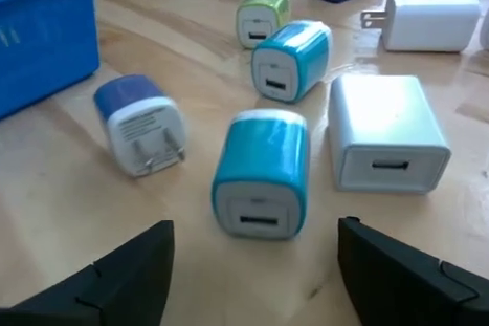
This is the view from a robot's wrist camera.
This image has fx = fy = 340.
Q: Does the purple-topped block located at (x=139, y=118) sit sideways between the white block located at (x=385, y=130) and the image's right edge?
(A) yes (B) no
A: (B) no
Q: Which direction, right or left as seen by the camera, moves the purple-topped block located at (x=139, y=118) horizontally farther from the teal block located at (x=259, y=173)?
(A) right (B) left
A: (B) left
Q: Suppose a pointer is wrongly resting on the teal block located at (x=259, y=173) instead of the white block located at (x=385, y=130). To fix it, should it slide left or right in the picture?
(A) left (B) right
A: (B) right
